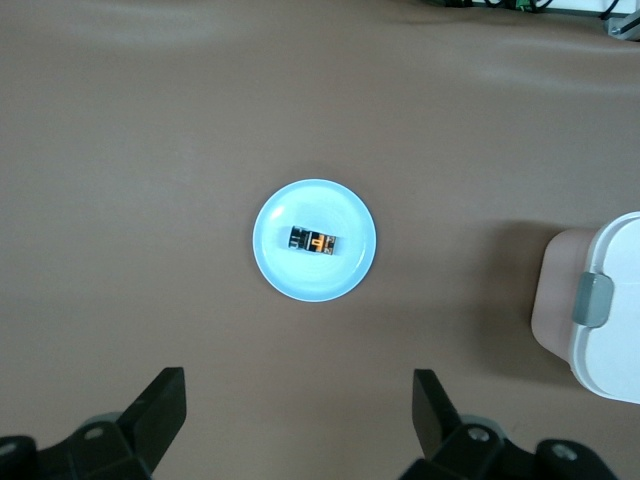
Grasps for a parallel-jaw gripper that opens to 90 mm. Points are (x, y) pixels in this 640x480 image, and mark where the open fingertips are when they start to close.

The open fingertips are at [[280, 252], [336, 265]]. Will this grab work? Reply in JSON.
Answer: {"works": false, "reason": "misses"}

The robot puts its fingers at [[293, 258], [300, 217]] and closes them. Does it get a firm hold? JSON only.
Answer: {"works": true}

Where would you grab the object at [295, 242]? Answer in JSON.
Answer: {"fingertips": [[308, 258], [316, 223]]}

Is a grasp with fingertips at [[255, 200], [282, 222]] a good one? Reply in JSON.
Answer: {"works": true}

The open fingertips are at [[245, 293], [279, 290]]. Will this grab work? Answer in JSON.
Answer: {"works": false, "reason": "finger_hits_object"}

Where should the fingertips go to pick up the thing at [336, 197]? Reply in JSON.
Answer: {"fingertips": [[343, 247], [386, 256]]}

